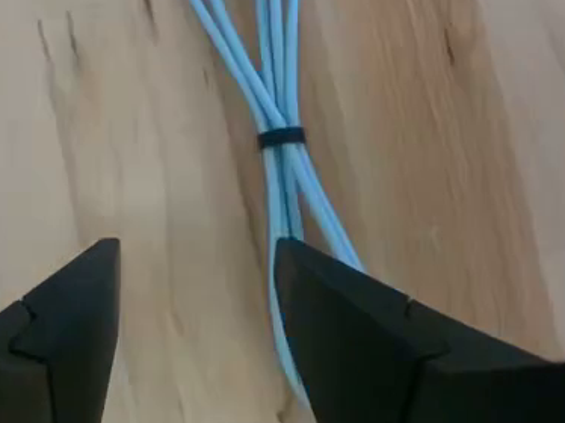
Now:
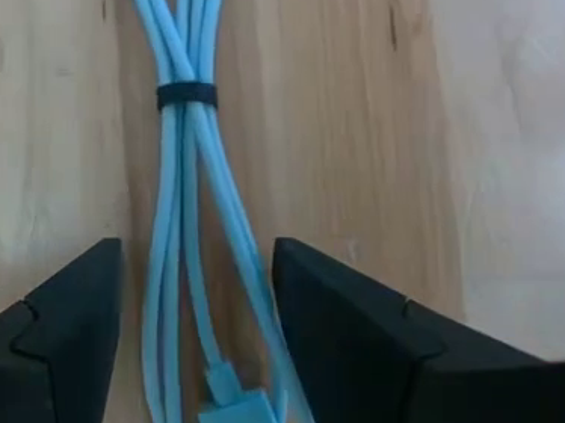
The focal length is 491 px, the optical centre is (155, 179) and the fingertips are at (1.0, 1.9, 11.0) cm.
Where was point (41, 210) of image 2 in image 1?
[181, 229]
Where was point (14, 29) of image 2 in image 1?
[141, 105]
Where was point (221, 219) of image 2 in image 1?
[321, 228]
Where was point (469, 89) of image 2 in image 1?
[526, 86]
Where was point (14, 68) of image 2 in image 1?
[146, 134]
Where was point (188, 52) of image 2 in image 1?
[277, 103]
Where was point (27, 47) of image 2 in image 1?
[154, 117]
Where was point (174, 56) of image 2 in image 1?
[267, 110]
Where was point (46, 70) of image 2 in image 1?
[169, 131]
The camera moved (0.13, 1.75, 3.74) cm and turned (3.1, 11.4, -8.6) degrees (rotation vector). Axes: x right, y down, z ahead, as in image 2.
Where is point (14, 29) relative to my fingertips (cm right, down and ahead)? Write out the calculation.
Same point in image 1: (141, 105)
Lens distortion: small
Corrected for the turn = (141, 105) rotated by (-3.1, -11.4, 8.6) degrees = (52, 122)
Disparity in y = 122 - 29 = 93 px
Pixels from centre = 122 - 179 = -57 px
Depth = (focal length × move down - pixels from centre × move ahead) / disparity = (491 × 1.75 - (-57) × 3.74) / 93 = (859.25 - (-213.18)) / 93 = 1072.43 / 93 = 11.5 cm
Right of the camera = (x - centre x) × depth / focal length = (14 - 155) × 11.5 / 491 = -3.3 cm
Down from the camera = (y - centre y) × depth / focal length = (29 - 179) × 11.5 / 491 = -3.5 cm
From the fingertips = (right, down, depth) - fingertips = (-3.3, -3.5, 11.5) - (1.0, 1.9, 11.0) = (-4.3, -5.4, 0.5) cm
Between the fingers? no
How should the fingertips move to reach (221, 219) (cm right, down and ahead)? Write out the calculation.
Same point in image 1: (321, 228)
Lens distortion: small
Corrected for the turn = (321, 228) rotated by (-3.1, -11.4, 8.6) degrees = (208, 269)
Disparity in y = 269 - 219 = 50 px
Pixels from centre = 269 - 179 = 90 px
Depth = (focal length × move down - pixels from centre × move ahead) / disparity = (491 × 1.75 - 90 × 3.74) / 50 = (859.25 - 336.6) / 50 = 522.65 / 50 = 10.5 cm
Right of the camera = (x - centre x) × depth / focal length = (221 - 155) × 10.5 / 491 = 1.4 cm
Down from the camera = (y - centre y) × depth / focal length = (219 - 179) × 10.5 / 491 = 0.9 cm
From the fingertips = (right, down, depth) - fingertips = (1.4, 0.9, 10.5) - (1.0, 1.9, 11.0) = (0.4, -1.0, -0.5) cm
Between the fingers? maybe
